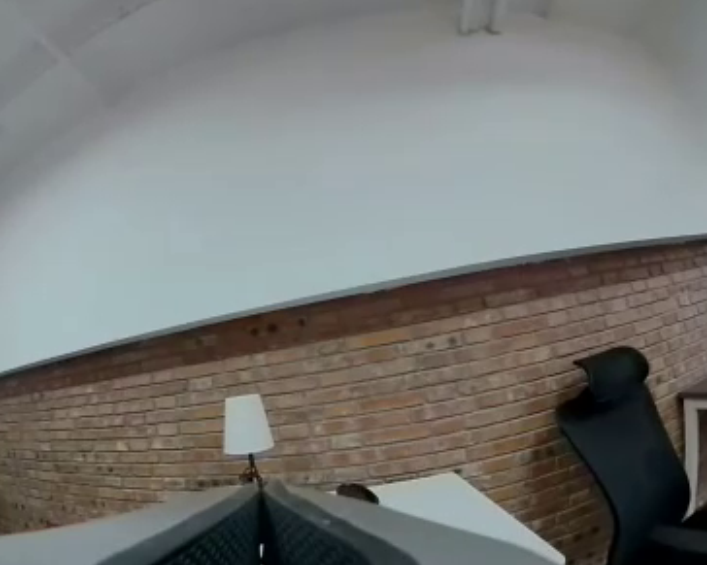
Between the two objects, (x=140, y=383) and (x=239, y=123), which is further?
(x=239, y=123)

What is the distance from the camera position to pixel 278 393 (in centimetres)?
101.1

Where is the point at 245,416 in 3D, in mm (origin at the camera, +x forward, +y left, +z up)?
(759, 305, -393)

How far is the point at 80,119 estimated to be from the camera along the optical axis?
4.637ft

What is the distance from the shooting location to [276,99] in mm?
1334

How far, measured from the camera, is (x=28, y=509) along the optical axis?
0.677 m

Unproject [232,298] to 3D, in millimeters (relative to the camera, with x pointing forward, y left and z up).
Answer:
(989, 429, -47)

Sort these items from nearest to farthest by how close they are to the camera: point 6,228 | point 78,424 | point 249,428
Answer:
point 249,428
point 78,424
point 6,228

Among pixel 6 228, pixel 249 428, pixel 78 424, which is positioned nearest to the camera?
pixel 249 428

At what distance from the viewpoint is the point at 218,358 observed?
3.440ft

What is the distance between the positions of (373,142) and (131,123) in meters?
1.397

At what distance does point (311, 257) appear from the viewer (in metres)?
1.043

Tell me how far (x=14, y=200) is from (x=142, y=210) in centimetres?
146.1

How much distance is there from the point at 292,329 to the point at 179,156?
3.302 ft

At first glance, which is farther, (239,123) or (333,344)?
(239,123)

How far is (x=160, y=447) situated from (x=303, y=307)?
2.810 feet

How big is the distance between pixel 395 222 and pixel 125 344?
1.275 m

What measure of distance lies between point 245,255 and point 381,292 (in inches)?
20.87

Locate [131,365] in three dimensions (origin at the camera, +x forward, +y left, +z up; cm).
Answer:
(102.3, 98.2, -35.1)

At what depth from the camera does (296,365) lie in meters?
1.049

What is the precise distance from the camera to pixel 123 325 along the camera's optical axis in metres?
0.947

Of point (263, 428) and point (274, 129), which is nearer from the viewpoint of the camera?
point (263, 428)

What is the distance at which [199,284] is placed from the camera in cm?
100.7
